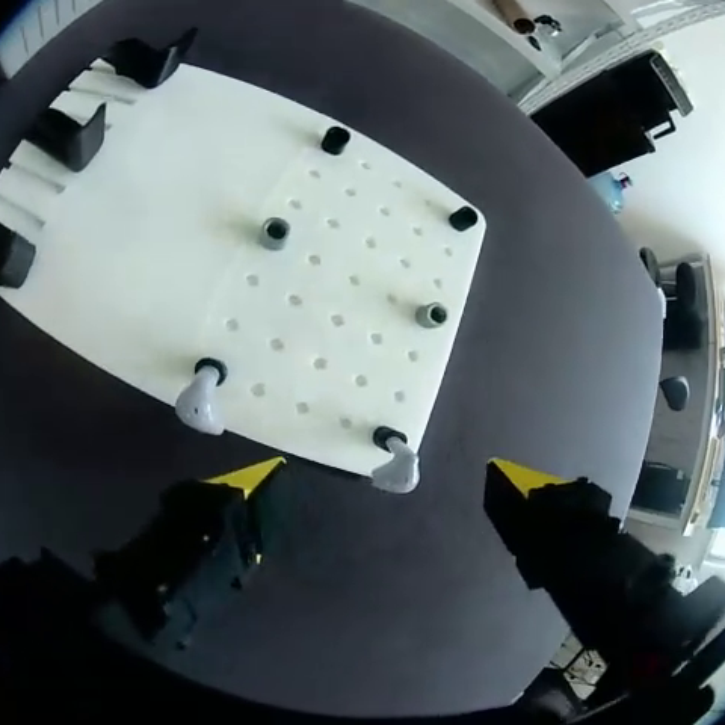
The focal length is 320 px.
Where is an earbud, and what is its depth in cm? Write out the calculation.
Pixel: (394, 470)
Endpoints: (388, 491), (410, 447)
Size in pixels = sqrt((410 - 388)^2 + (491 - 447)^2) = 49 px
Actual size: about 1.8 cm
Distance = focal length * actual size / size in pixels = 320 * 1.8 / 49 = 11.8 cm
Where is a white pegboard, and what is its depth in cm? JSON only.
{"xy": [159, 166], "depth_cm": 9.8}
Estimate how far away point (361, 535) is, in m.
0.143
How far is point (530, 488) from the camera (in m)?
0.084
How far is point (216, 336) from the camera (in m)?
0.113
